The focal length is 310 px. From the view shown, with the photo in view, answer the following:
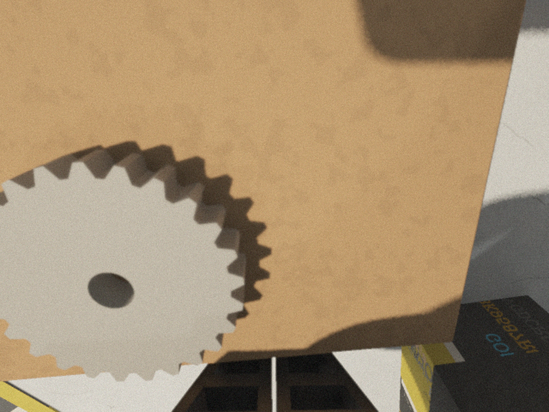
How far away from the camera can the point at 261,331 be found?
0.07m

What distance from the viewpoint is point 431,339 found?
7.9cm

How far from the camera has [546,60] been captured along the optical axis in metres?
0.09

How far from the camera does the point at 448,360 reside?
10.2cm

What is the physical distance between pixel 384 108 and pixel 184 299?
51 mm

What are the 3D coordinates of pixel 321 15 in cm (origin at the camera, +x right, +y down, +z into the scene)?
(0.7, -3.0, 4.9)

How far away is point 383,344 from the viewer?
0.08 meters

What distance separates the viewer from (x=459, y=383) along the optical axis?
94mm

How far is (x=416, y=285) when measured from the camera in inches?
2.81

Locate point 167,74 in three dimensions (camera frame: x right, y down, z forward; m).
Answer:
(-0.017, -0.022, 0.051)

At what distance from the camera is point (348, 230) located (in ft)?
0.21
